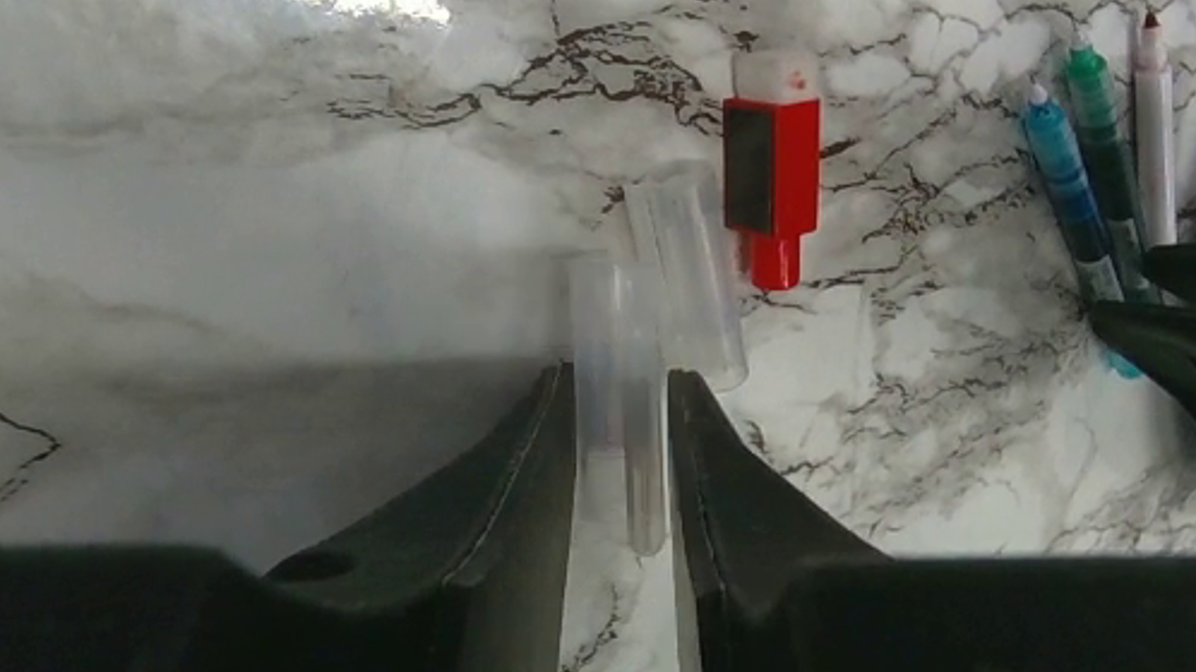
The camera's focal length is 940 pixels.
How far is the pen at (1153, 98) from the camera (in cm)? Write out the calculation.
Physical span ≈ 6.5 cm
Opposite edges: (1150, 13), (1159, 243)
Span in the image = √((1159 − 1150)² + (243 − 13)²) = 230 px
Distance from the camera = focal length × physical span / span in the image = 940 × 6.5 / 230 = 26.6 cm
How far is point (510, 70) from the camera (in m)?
0.133
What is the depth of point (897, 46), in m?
0.187
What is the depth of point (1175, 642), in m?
0.032
